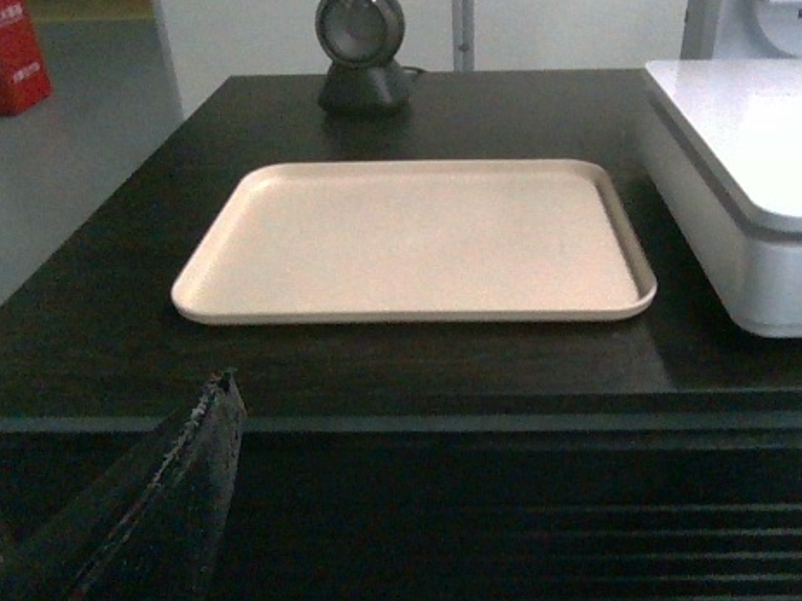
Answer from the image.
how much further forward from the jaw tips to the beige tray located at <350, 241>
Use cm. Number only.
36
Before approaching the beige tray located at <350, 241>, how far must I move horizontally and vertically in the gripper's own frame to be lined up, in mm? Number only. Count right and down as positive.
(-88, 183)
